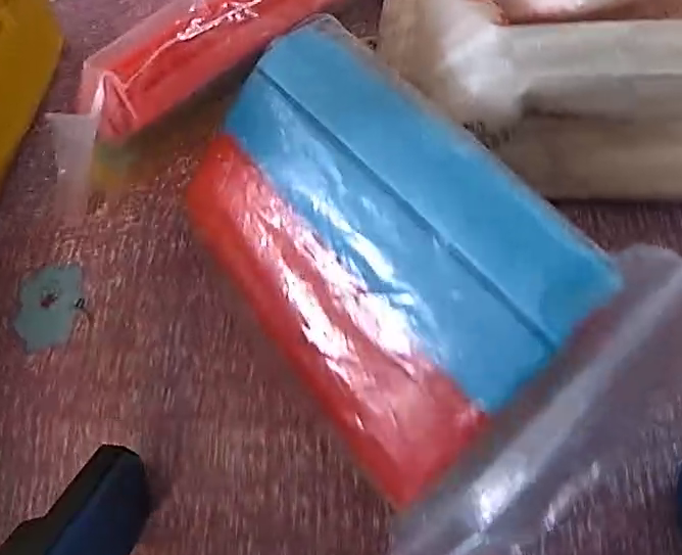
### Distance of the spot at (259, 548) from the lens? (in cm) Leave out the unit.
10.8

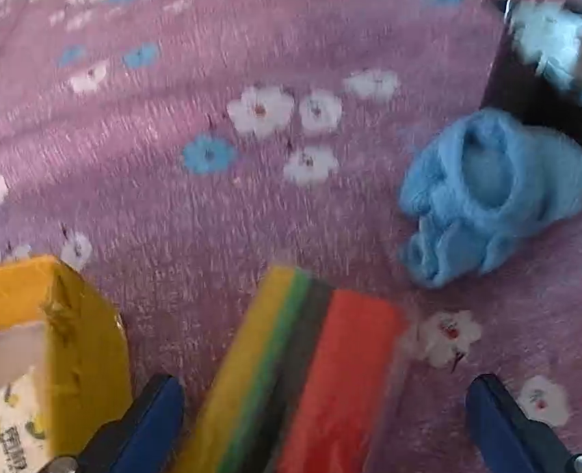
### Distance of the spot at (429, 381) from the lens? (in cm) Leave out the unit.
11.5

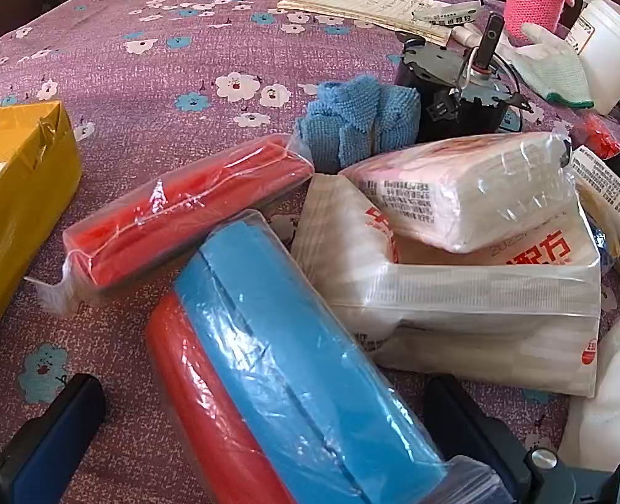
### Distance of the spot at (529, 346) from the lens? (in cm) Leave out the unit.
9.6

